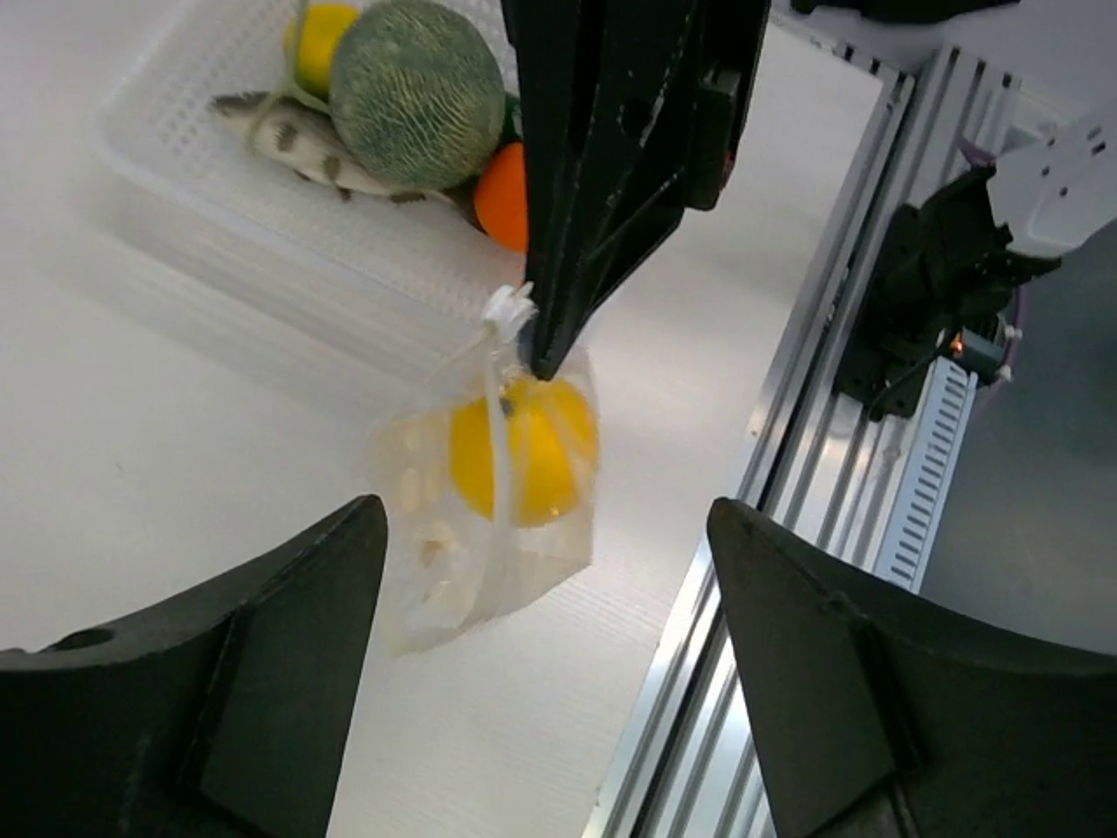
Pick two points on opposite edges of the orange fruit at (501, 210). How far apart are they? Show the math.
Actual size ≈ 6.4 cm
Endpoints: (498, 153), (503, 245)
Apparent size = √((503 − 498)² + (245 − 153)²) = 92 px
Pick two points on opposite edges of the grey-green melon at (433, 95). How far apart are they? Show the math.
Actual size ≈ 11.4 cm
Endpoints: (330, 95), (505, 95)
Apparent size = 505 − 330 = 175 px
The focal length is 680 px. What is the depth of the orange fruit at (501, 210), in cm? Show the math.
Depth = focal length × actual size / apparent size = 680 × 6.4 / 92 = 47.3 cm
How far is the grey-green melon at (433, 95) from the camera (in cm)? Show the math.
Depth = focal length × actual size / apparent size = 680 × 11.4 / 175 = 44.3 cm
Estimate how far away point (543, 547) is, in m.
0.230
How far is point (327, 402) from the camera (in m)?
0.494
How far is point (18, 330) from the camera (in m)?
0.476
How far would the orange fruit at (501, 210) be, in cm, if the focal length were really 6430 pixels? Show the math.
Depth = focal length × actual size / apparent size = 6430 × 6.4 / 92 = 447.3 cm
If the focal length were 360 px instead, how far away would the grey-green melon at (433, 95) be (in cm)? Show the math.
Depth = focal length × actual size / apparent size = 360 × 11.4 / 175 = 23.5 cm
